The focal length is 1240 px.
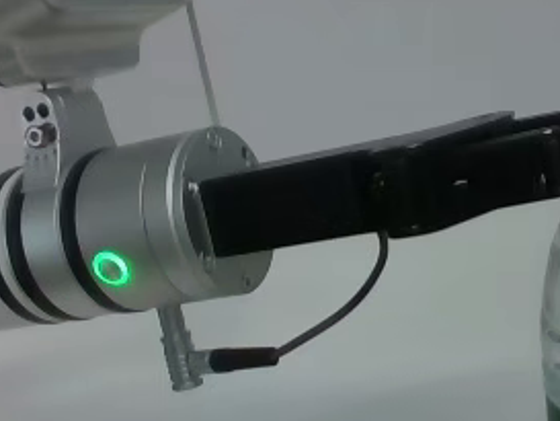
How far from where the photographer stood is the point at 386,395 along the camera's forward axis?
58.6 cm

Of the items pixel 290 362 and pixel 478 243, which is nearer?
pixel 290 362

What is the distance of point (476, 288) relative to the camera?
0.681 meters

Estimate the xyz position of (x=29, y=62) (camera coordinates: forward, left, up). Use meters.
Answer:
(0.410, 0.079, 0.047)

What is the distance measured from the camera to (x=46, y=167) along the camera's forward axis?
419 mm

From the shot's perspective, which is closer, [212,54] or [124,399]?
[124,399]

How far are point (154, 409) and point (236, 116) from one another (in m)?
0.225

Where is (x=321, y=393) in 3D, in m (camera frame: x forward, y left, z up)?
(0.601, -0.020, -0.089)

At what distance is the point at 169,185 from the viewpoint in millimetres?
390

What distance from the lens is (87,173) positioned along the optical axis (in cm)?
41.3

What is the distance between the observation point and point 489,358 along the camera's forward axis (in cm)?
60.0

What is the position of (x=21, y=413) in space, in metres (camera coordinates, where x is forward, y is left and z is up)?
(0.642, 0.131, -0.104)

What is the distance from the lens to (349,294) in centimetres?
70.4

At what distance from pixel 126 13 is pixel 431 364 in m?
0.268

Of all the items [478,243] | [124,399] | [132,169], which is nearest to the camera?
[132,169]

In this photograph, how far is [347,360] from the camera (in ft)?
2.065

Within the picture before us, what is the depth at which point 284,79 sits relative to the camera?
769mm

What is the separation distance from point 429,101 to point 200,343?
224mm

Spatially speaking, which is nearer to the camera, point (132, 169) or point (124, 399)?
point (132, 169)

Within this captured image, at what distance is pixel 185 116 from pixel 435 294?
19.9 cm

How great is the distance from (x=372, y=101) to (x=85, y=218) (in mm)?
401

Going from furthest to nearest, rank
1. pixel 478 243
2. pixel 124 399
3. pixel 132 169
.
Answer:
1. pixel 478 243
2. pixel 124 399
3. pixel 132 169

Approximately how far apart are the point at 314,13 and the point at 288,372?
23.9cm
